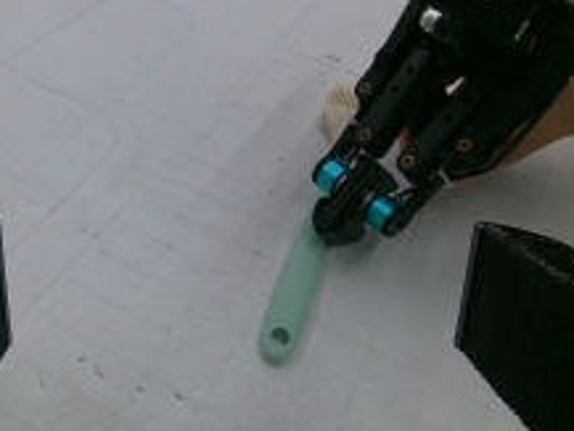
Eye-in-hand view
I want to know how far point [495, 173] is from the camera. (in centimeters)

35.3

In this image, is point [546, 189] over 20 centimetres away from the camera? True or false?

true

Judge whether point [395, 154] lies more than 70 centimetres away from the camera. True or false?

false

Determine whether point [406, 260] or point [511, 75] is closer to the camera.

point [511, 75]

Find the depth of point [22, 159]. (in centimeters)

26.8

